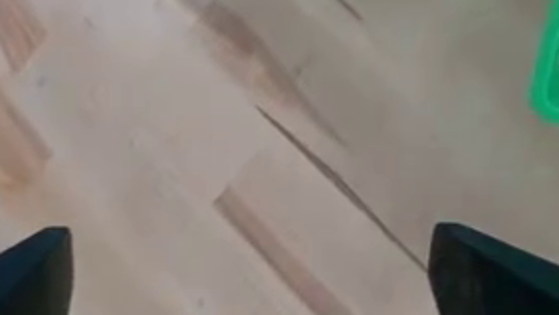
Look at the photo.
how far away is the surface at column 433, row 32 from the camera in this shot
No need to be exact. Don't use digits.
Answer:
Twenty-five centimetres.
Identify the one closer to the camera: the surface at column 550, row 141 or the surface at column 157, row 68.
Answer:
The surface at column 550, row 141.
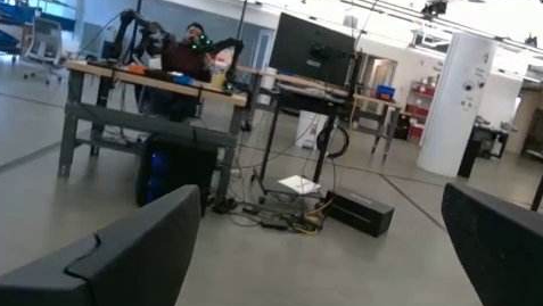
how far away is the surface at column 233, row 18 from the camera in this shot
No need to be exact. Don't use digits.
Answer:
Four hundred seventy-five centimetres.
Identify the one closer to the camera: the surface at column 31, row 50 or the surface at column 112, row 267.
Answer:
The surface at column 112, row 267.
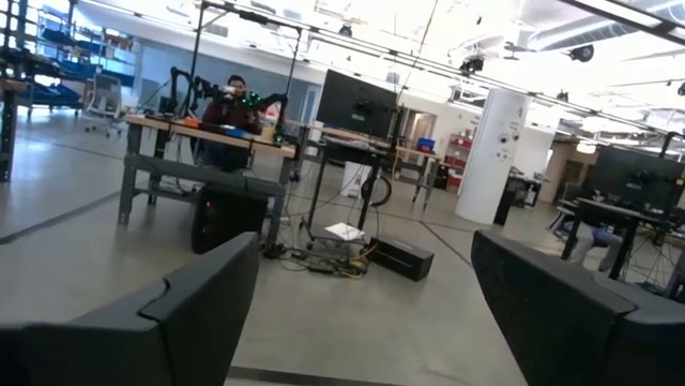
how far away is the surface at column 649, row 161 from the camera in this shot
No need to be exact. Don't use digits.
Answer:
Three hundred eight centimetres.
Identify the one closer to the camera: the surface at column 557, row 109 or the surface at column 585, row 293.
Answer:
The surface at column 585, row 293.
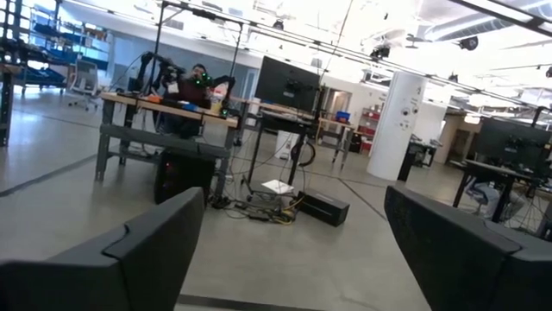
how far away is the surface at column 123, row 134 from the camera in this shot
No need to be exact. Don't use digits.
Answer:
One hundred eighty-eight centimetres.
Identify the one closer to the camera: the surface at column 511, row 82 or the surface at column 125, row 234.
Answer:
The surface at column 125, row 234.
